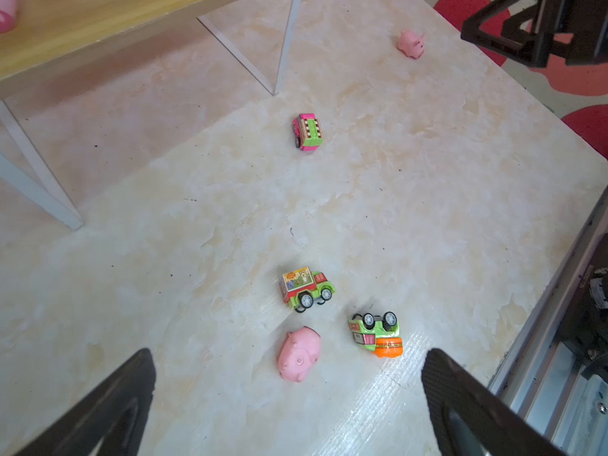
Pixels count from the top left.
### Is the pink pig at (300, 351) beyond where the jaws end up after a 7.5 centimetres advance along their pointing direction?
yes

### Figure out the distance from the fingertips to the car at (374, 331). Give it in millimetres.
207 millimetres

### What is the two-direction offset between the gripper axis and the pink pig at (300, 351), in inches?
0.5 inches right and 5.4 inches down

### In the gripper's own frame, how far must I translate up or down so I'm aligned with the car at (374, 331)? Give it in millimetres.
139 millimetres down

